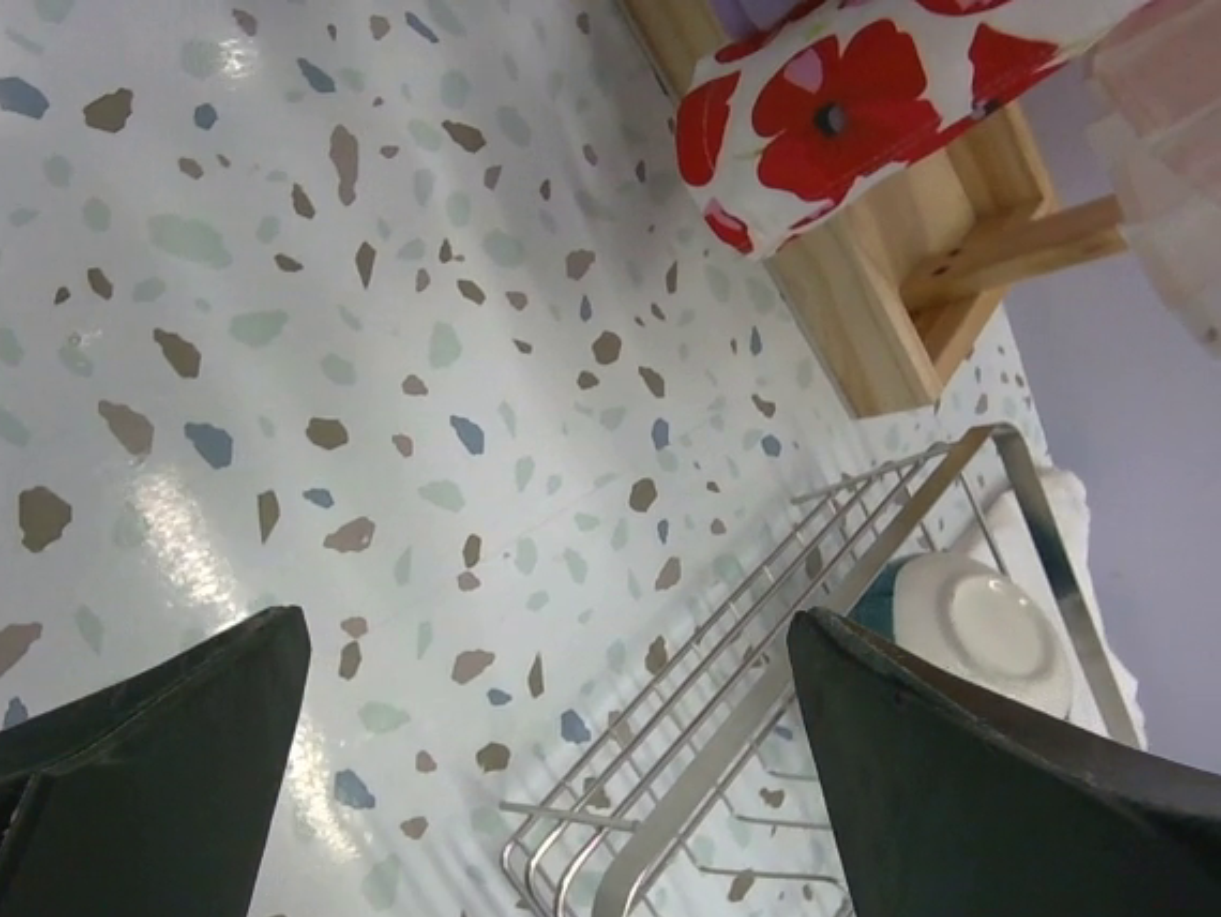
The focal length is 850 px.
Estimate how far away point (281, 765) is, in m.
0.139
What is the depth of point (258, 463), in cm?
29.7
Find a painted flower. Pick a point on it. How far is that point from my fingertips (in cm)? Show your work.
Where the fingertips would meet: pixel (544, 628), depth ≈ 14.9 cm
Painted flower: pixel (838, 116), depth ≈ 26.1 cm
Ahead = object depth − fingertip depth = 26.1 − 14.9 = 11.2 cm
Right of the fingertips ≈ 9.1 cm
Down from the fingertips ≈ -14.6 cm
Straight-line distance = √(ahead² + right² + down²) = √(11.2² + 9.1² + (-14.6)²) = 20.5 cm
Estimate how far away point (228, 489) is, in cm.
29.0
